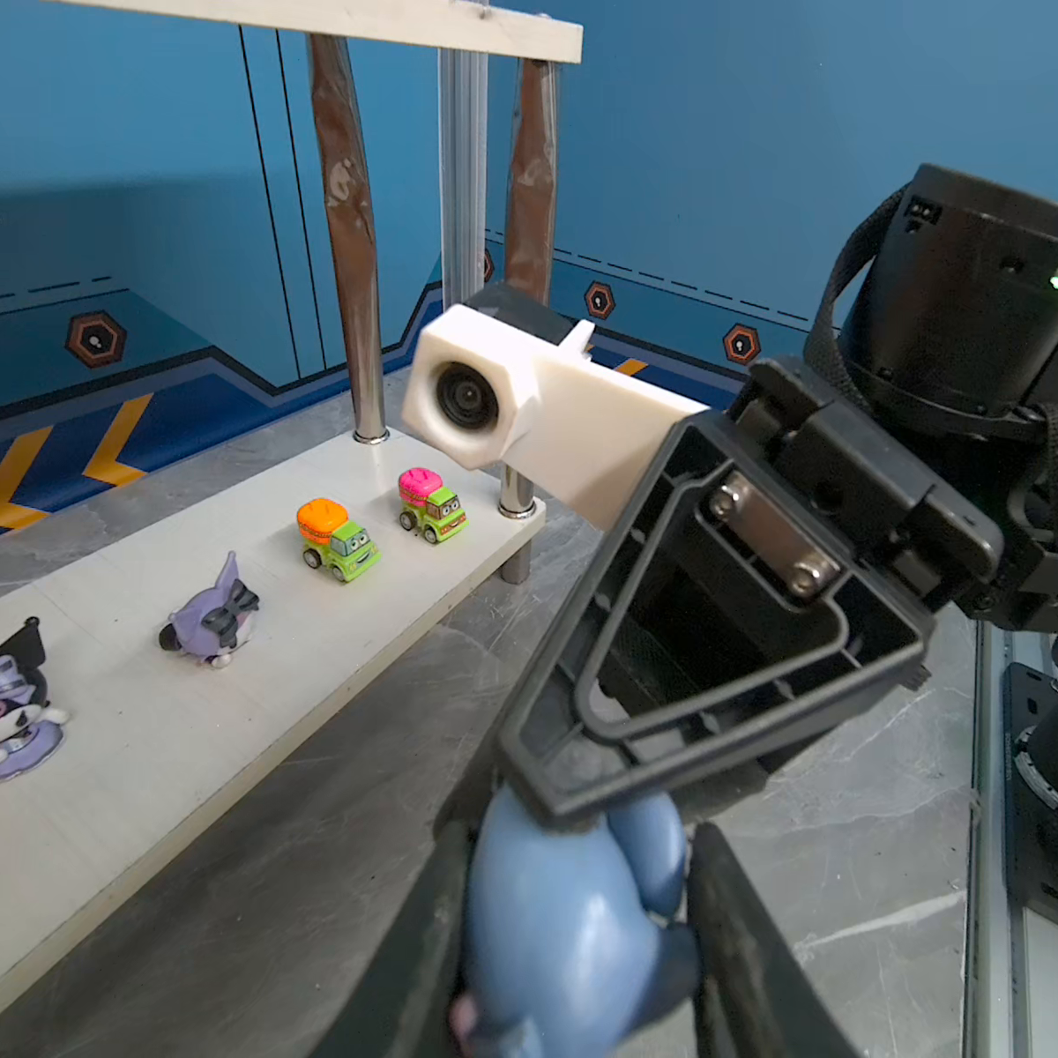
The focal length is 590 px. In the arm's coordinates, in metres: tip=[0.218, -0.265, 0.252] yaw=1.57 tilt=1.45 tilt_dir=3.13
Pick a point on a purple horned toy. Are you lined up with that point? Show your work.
Purple horned toy: pixel (206, 629)
Spot straight below the gripper: (586, 853)
Error right in the image ≈ -0.179 m
Error up in the image ≈ 0.170 m
Image right, in the arm's axes = (cos(yaw), sin(yaw)) = (cos(1.57), sin(1.57)) = (0.001, 1.000)
Image up, in the arm's axes = (-sin(yaw), cos(yaw)) = (-1.000, 0.001)
Move = error right * image right + error up * image up = -0.179 * (0.001, 1.000) + 0.170 * (-1.000, 0.001) = (-0.170, -0.179) m
Target = tip + move = (0.218, -0.265) + (-0.170, -0.179) = (0.048, -0.444) m
Length of the move = sqrt((-0.170)^2 + (-0.179)^2) = 0.247 m
Lined up (within 0.02 m)? 0.247 >= 0.02, so no
